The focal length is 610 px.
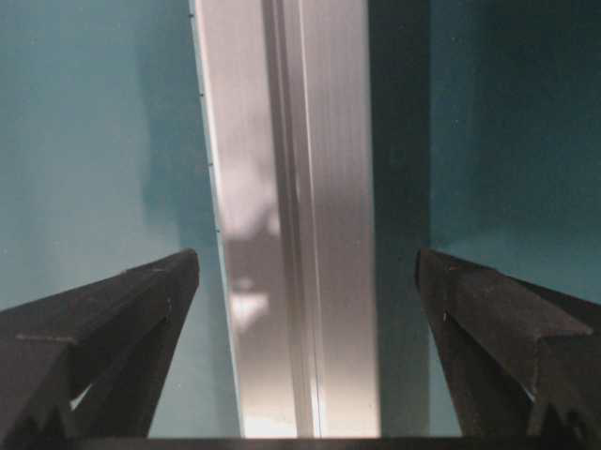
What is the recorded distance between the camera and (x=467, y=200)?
172 millimetres

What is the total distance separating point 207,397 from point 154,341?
0.067 meters

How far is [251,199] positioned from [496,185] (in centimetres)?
7.7

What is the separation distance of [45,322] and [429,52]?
11.4 cm

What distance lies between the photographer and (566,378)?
0.083 metres

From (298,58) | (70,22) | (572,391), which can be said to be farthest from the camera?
(70,22)

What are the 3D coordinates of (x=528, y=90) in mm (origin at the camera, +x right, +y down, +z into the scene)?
(61, -38, 162)

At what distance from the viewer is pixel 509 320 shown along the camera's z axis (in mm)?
101

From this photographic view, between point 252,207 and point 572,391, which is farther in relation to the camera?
point 252,207

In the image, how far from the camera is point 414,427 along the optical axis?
0.658 ft

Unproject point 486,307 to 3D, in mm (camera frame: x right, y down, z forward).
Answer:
(34, 13, 110)

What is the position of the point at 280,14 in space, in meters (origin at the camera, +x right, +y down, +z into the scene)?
(-0.003, -0.043, 0.120)

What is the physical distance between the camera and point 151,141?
6.52 inches

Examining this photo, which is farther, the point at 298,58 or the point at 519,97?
the point at 519,97

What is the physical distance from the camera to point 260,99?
0.124 m

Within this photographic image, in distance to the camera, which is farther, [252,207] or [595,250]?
[595,250]

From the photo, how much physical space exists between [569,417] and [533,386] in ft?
0.038

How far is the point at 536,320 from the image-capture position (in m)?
0.097

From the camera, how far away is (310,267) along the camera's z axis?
138mm

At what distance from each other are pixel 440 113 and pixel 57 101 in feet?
0.335

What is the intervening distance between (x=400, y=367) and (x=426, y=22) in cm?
10.2

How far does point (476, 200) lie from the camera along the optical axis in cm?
17.2

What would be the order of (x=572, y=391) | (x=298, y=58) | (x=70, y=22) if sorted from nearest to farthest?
(x=572, y=391), (x=298, y=58), (x=70, y=22)
